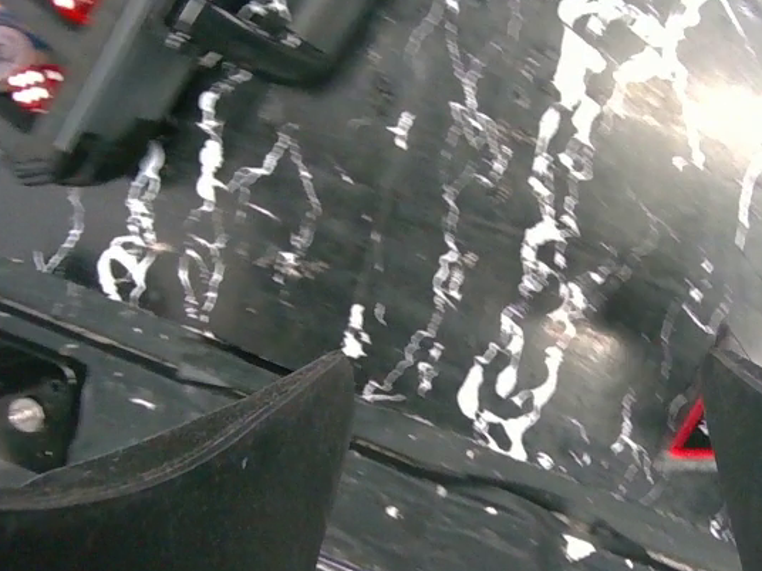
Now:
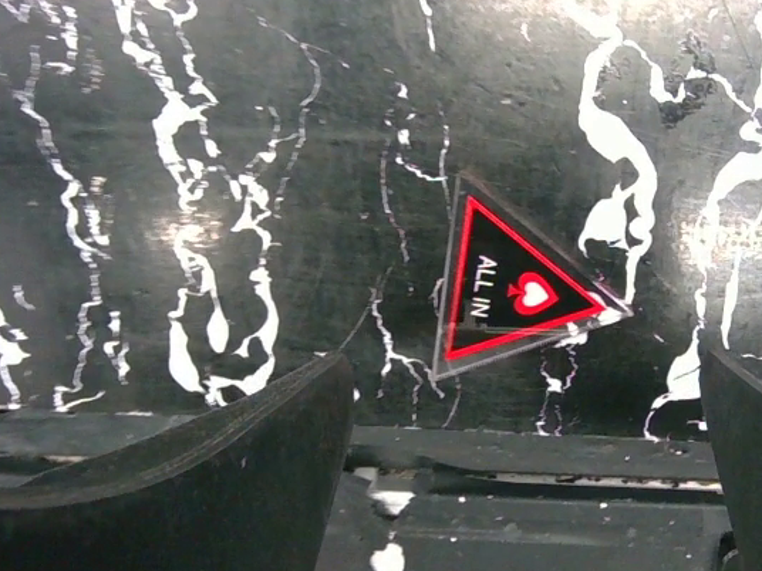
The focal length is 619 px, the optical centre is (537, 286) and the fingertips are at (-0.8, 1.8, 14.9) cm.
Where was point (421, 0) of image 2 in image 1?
[742, 214]
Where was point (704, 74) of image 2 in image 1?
out of view
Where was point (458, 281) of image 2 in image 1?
[698, 403]
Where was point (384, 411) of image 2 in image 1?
[600, 476]
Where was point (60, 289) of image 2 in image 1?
[409, 316]
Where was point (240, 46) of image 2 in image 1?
[608, 203]
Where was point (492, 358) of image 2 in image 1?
[700, 465]
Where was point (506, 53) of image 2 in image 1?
out of view
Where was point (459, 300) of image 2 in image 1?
[695, 416]
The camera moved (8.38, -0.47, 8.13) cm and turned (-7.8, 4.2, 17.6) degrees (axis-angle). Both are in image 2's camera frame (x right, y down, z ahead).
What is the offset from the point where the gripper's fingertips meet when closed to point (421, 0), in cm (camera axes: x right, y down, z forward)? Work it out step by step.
Match in image 1: (742, 214)
Lens distortion: small
Corrected for the turn = (742, 214) rotated by (7.8, -4.2, -17.6) degrees = (655, 77)
Shift in x = 655 - 421 = 234 px
Pixels from centre = 655 - 537 = 118 px
Depth = (focal length * move right - pixels from centre * move ahead) / shift = (619 * 8.38 - 118 * 8.13) / 234 = (5187.22 - 959.34) / 234 = 4227.88 / 234 = 18.1 cm
Right of the camera = (x - centre x) * depth / focal length = (421 - 537) * 18.1 / 619 = -3.4 cm
Down from the camera = (y - centre y) * depth / focal length = (0 - 286) * 18.1 / 619 = -8.4 cm
Offset = (right, down, depth) - fingertips = (-3.4, -8.4, 18.1) - (-0.8, 1.8, 14.9) = (-2.6, -10.2, 3.2) cm
Between the fingers? no
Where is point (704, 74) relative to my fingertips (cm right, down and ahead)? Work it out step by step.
Match in image 1: out of view, so can't triangulate
Estimated depth ~ 18.4 cm
Right of the camera = (x - centre x) * depth / focal length = (704 - 537) * 18.4 / 619 = 5.0 cm
Down from the camera = (y - centre y) * depth / focal length = (74 - 286) * 18.4 / 619 = -6.3 cm
Offset = (right, down, depth) - fingertips = (5.0, -6.3, 18.4) - (-0.8, 1.8, 14.9) = (5.8, -8.1, 3.5) cm
Between the fingers? no
